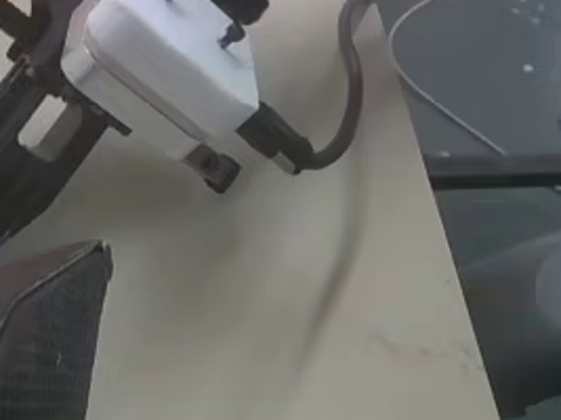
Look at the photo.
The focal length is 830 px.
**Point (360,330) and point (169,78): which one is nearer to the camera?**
point (169,78)

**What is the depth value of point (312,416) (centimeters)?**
27.0 cm

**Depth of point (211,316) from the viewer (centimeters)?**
28.4 cm

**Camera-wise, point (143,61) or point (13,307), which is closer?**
point (13,307)

